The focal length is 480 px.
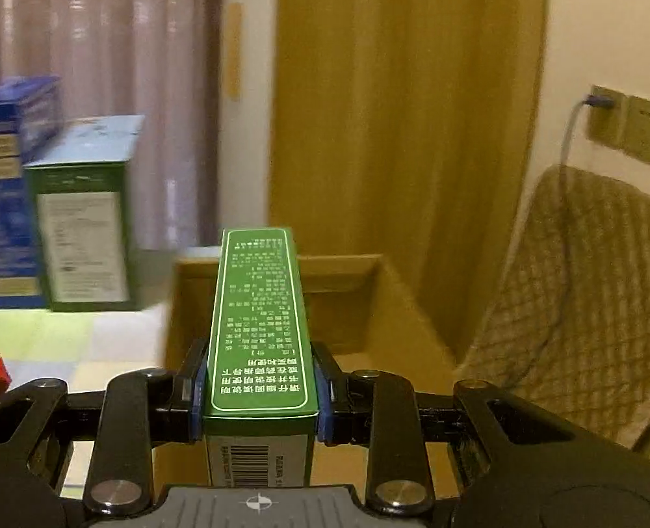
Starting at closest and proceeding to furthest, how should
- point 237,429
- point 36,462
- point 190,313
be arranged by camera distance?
point 36,462 < point 237,429 < point 190,313

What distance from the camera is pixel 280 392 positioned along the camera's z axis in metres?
0.109

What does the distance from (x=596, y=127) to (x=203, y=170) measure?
1162 millimetres

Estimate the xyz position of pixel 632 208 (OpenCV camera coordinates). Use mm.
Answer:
(450, -72, 602)

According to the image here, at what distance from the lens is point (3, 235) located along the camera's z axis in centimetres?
50.4

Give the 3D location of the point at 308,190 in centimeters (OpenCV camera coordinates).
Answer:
(-2.6, -11.8, 77.5)

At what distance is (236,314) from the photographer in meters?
0.131

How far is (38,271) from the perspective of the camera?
53.9cm

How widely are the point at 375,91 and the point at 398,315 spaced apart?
0.416 meters

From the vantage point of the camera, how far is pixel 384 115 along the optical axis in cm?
75.6

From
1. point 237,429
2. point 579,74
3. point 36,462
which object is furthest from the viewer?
point 579,74

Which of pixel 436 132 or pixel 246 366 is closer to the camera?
pixel 246 366

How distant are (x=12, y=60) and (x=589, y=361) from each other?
5.350ft

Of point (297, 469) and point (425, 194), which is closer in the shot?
point (297, 469)

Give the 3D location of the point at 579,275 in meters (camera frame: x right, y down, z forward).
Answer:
(0.405, 0.023, 0.697)

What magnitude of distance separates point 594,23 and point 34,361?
96.1 centimetres

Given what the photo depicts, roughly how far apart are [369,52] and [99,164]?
44.0 centimetres

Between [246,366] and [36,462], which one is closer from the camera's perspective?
[36,462]

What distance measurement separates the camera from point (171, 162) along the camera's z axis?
1458mm

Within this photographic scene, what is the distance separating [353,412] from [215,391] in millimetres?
33

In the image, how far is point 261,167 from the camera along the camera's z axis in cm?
79.7

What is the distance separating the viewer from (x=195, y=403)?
9.7 cm

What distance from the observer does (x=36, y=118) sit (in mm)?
510
